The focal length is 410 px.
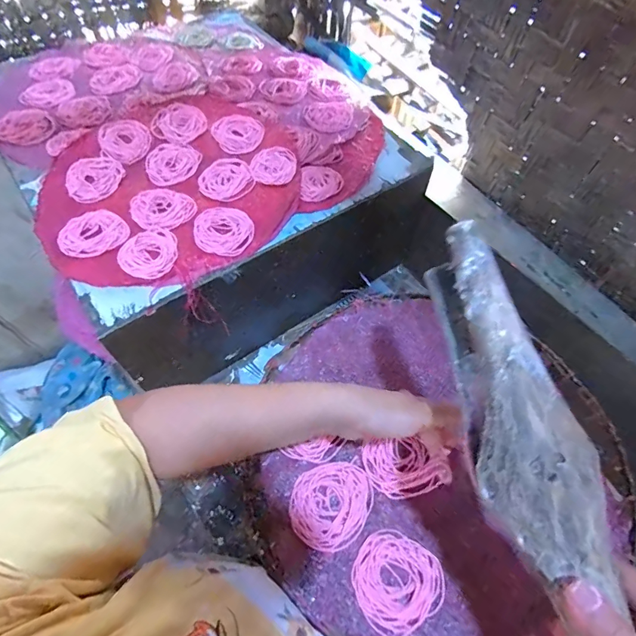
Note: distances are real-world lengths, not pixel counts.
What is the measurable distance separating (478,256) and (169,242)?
0.371 m

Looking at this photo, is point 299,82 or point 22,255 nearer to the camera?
point 299,82

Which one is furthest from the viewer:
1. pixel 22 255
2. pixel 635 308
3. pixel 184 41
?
pixel 22 255

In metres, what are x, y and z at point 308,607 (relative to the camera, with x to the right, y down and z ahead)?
(-0.008, 0.248, 0.349)

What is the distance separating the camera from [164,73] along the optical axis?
2.225ft

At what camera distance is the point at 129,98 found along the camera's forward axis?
653mm

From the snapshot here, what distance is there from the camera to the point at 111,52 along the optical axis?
2.362 ft

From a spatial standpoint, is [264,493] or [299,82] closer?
[264,493]

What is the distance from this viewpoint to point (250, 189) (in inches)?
21.86

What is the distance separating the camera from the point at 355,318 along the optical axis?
0.504m

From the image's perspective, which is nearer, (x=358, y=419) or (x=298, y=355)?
(x=358, y=419)

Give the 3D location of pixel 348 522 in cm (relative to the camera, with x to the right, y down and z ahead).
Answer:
(2.9, 19.3, 38.2)

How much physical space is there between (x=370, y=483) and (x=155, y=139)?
540 mm

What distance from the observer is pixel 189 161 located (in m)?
0.574

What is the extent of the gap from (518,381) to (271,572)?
0.274 metres

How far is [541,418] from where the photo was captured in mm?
242

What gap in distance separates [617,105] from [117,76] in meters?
0.746

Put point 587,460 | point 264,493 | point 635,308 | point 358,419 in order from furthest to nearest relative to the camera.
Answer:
point 635,308 > point 264,493 > point 358,419 > point 587,460

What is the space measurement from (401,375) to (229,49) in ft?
2.253

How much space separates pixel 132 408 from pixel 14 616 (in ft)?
0.506

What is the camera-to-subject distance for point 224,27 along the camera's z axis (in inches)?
31.08

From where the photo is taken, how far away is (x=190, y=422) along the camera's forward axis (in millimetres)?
326

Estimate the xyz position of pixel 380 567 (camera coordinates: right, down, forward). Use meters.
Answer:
(0.057, 0.225, 0.365)
